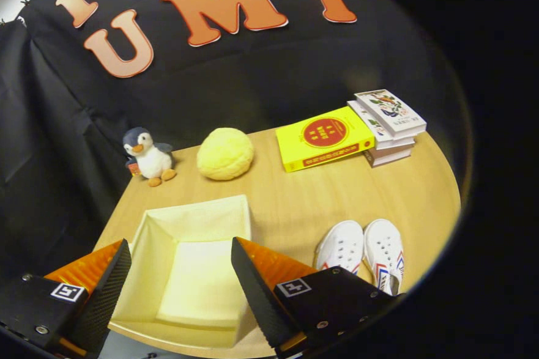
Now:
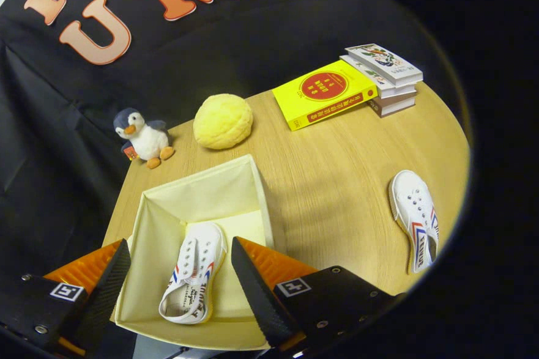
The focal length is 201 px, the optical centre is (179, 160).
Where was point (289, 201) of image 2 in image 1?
[271, 234]
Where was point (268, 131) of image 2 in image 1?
[265, 169]
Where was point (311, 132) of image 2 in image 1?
[304, 175]
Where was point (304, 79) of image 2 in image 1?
[308, 123]
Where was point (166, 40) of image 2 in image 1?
[185, 64]
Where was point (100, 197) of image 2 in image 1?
[96, 202]
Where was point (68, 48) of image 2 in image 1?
[91, 55]
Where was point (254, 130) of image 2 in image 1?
[252, 166]
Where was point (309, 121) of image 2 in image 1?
[304, 165]
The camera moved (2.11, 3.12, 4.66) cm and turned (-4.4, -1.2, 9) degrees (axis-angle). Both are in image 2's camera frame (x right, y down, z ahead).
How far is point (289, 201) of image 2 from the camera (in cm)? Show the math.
In image 1: (271, 234)
Lens distortion: too large to triangulate
Estimated depth ~ 33.0 cm
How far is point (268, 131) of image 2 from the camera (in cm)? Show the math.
In image 1: (265, 169)
Lens distortion: too large to triangulate
Estimated depth ~ 49.6 cm
